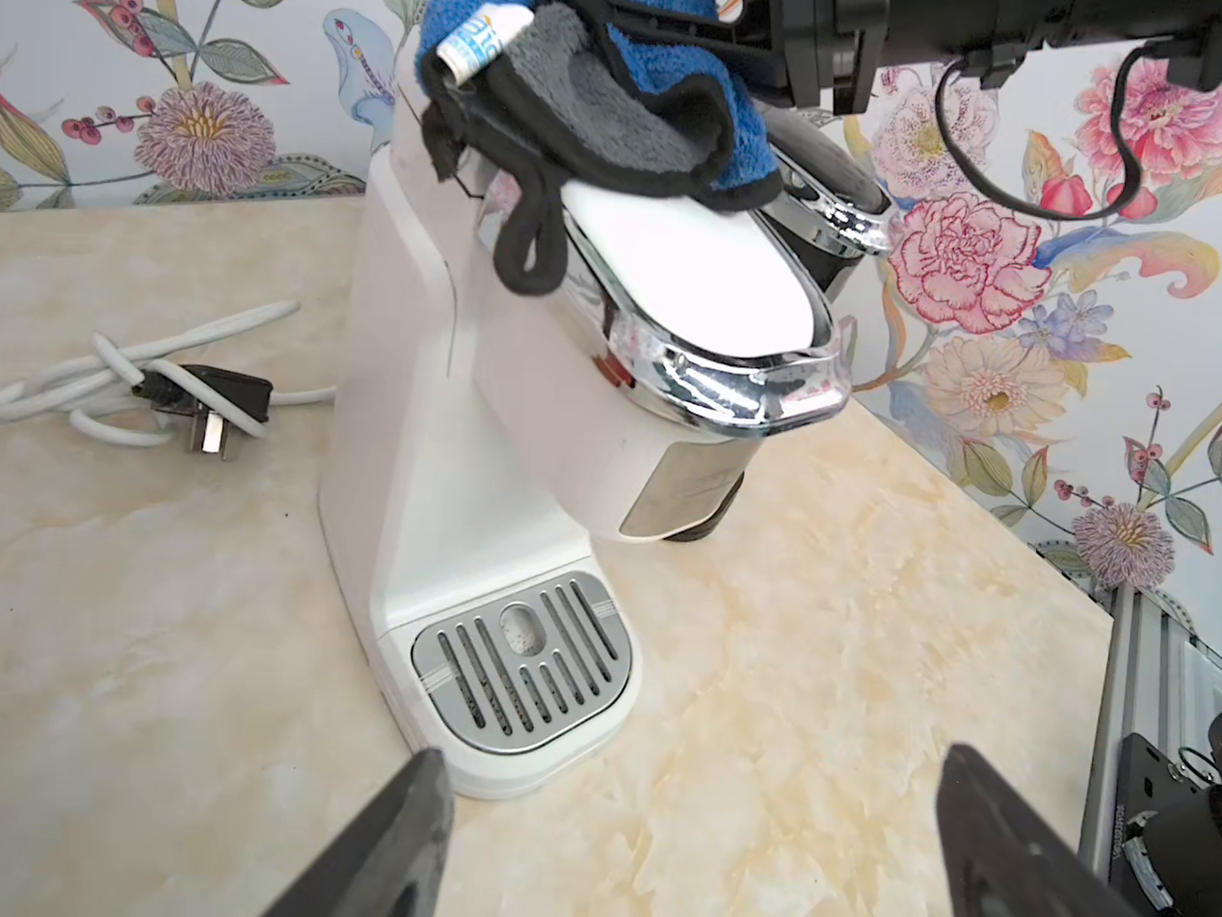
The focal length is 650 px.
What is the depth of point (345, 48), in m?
0.52
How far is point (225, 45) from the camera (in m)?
0.46
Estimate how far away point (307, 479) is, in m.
0.36
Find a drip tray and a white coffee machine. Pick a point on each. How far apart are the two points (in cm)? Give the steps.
Drip tray: pixel (518, 667), depth: about 30.5 cm
White coffee machine: pixel (538, 422), depth: about 20.8 cm
Difference across the image: about 11.3 cm
Depth difference = 30.5 - 20.8 = 9.7 cm
Total distance = sqrt(difference across the image^2 + depth difference^2) = sqrt(11.3^2 + 9.7^2) = 14.9 cm
